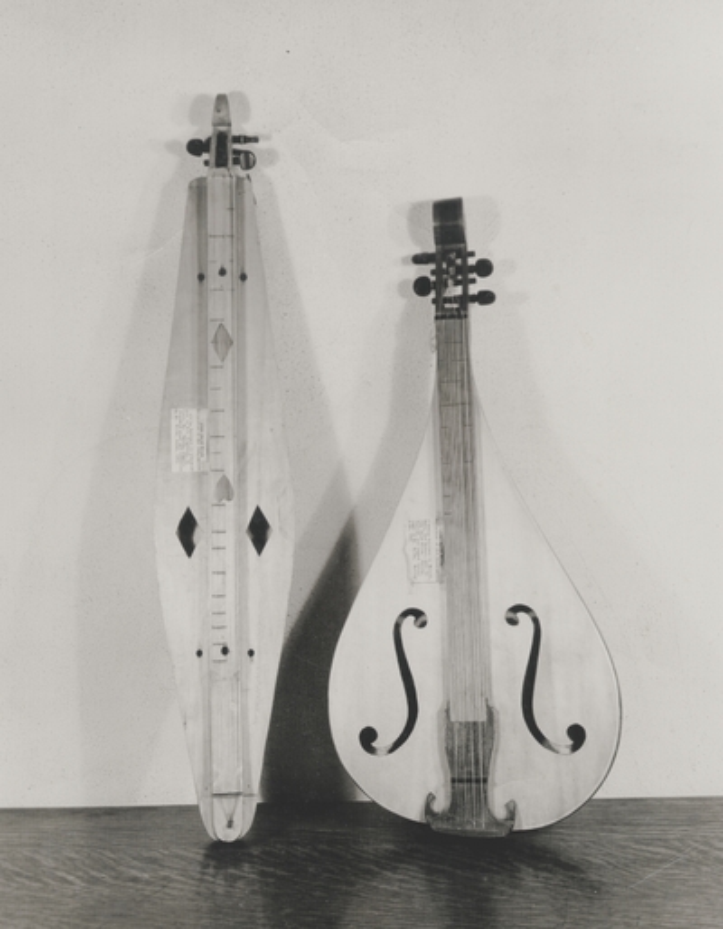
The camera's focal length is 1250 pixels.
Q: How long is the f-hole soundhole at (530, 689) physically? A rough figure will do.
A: 18 cm
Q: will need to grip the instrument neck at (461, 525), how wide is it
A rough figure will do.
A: 4 cm
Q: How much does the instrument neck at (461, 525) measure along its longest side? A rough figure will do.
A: 48 cm
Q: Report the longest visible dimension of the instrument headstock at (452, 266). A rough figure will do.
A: 14 cm
